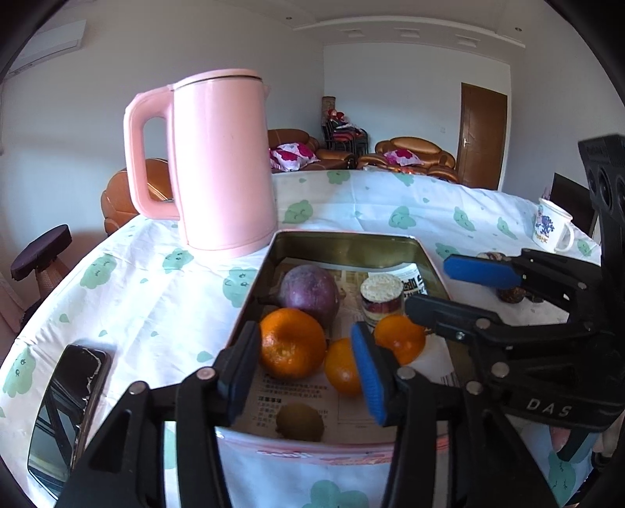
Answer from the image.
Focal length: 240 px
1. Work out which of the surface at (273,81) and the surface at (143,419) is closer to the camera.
the surface at (143,419)
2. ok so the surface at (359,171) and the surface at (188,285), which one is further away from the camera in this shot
the surface at (359,171)
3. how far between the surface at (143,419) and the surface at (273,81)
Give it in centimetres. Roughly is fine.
386 cm
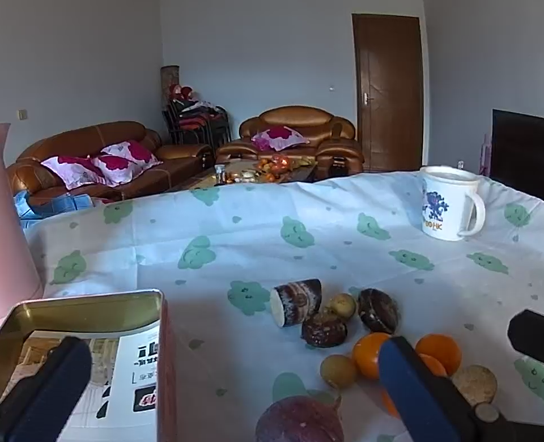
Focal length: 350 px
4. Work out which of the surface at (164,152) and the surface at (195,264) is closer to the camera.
the surface at (195,264)
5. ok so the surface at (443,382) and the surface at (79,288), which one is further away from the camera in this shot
the surface at (79,288)
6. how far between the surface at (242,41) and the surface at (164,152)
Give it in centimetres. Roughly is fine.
190 cm
